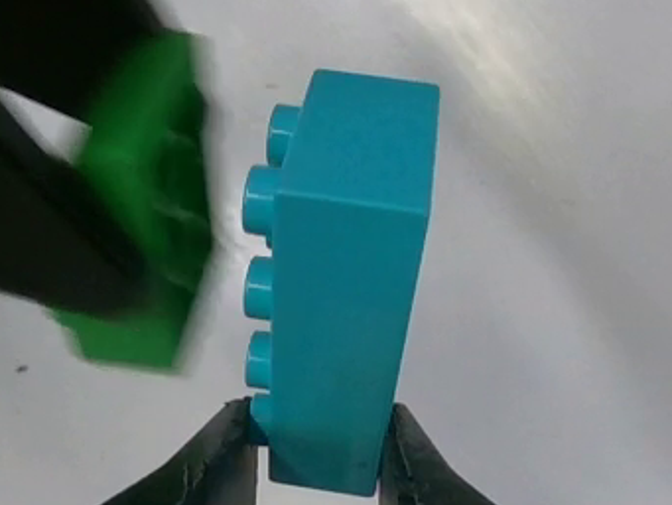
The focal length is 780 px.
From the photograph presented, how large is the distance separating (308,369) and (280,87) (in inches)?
9.72

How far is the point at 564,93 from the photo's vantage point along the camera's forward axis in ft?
1.039

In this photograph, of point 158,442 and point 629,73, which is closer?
point 629,73

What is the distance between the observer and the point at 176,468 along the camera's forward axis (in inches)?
4.15

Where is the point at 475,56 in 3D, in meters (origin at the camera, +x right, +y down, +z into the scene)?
(0.057, -0.080, 0.324)

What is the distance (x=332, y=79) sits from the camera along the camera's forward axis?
11.5 cm

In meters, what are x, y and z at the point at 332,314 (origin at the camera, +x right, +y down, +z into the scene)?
(-0.001, 0.009, 0.106)

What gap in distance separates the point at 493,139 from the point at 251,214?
23.6 cm

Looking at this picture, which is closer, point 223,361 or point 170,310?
point 170,310

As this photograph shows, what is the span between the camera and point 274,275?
0.103 meters

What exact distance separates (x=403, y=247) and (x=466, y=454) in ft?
0.835

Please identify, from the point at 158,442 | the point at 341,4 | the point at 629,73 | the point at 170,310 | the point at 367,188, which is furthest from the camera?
the point at 158,442

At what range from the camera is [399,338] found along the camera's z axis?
108 millimetres

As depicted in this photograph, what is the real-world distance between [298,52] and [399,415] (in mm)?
239

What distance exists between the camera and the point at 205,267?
12.9 cm

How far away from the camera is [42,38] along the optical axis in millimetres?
127

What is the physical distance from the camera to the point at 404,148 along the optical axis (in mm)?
104

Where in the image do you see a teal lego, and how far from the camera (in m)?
(339, 308), 0.105 m
